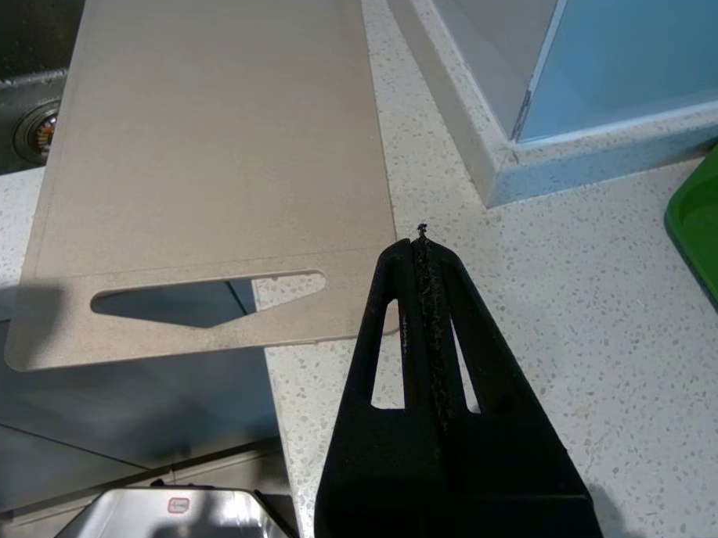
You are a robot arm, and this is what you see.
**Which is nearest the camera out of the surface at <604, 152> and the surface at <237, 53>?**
surface at <604, 152>

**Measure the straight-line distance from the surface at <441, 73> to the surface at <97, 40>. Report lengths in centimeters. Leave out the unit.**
27.0

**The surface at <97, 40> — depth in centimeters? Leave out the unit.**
40.0

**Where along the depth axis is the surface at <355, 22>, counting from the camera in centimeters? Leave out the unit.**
39.4

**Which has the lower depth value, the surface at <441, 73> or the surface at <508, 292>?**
surface at <508, 292>

